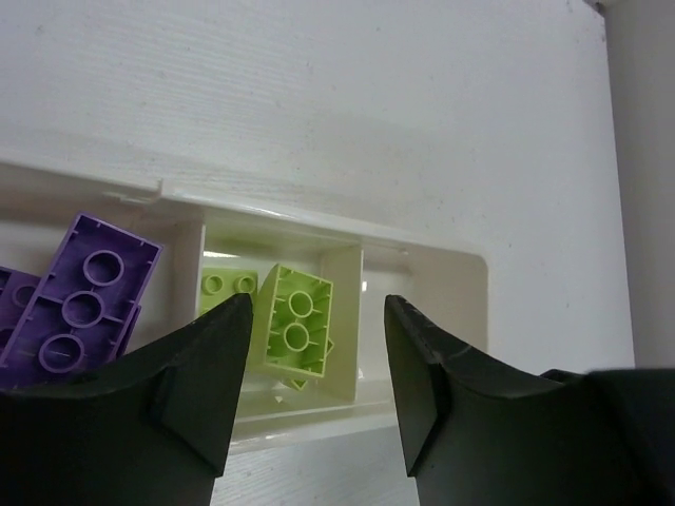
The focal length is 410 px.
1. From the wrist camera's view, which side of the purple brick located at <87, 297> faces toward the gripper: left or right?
right
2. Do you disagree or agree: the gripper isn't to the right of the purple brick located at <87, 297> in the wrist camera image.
disagree
